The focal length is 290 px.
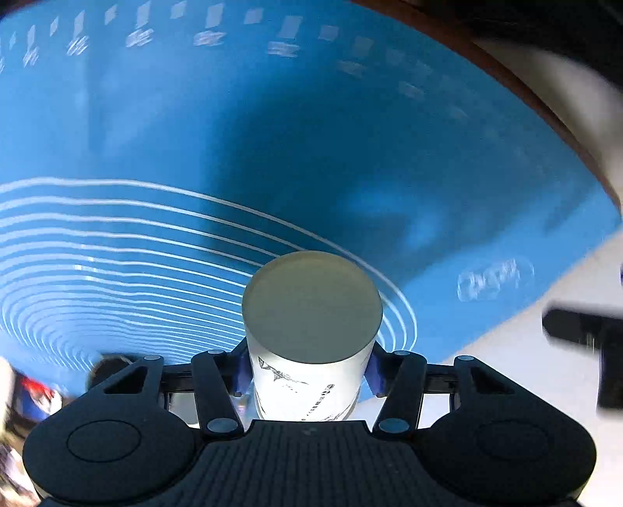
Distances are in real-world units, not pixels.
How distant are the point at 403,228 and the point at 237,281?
7.5cm

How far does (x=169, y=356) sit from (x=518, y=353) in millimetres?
327

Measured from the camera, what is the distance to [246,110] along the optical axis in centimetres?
6.4

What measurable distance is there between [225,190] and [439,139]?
68 millimetres

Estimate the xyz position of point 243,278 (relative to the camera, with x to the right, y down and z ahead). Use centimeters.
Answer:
(-3.1, 0.2, 12.5)

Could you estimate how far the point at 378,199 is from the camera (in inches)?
3.70

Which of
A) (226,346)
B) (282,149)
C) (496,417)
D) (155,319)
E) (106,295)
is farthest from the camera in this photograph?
(226,346)

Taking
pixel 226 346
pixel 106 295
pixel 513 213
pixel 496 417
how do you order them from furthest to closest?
1. pixel 226 346
2. pixel 106 295
3. pixel 513 213
4. pixel 496 417

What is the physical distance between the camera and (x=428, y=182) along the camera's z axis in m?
0.089

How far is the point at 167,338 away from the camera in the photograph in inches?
6.85

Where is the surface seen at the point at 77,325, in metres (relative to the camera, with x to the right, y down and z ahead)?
(-0.163, 0.035, 0.150)

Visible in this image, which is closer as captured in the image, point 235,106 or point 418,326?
point 235,106

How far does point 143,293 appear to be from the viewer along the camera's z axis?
127 mm

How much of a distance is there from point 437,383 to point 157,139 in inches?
4.38

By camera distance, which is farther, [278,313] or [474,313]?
[474,313]

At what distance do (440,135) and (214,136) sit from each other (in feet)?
0.213

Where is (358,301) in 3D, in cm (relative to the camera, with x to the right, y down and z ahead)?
(1.4, 0.8, 8.9)

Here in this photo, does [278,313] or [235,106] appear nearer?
[235,106]

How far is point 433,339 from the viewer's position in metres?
0.231

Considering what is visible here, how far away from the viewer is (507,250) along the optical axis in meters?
0.127

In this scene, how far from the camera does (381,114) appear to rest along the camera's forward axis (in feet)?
0.224

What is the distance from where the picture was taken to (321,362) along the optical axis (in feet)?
0.262

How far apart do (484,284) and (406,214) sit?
0.306 ft
